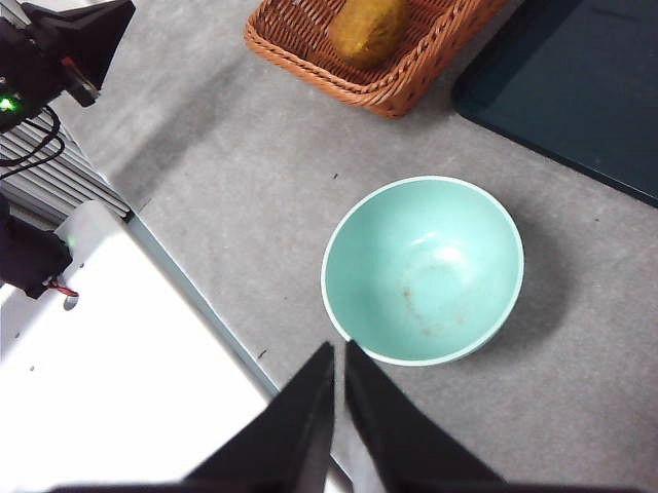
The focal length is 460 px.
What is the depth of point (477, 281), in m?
0.307
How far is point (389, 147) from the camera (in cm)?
38.4
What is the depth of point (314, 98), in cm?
44.2
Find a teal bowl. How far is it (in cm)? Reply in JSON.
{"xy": [424, 262], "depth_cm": 32.9}
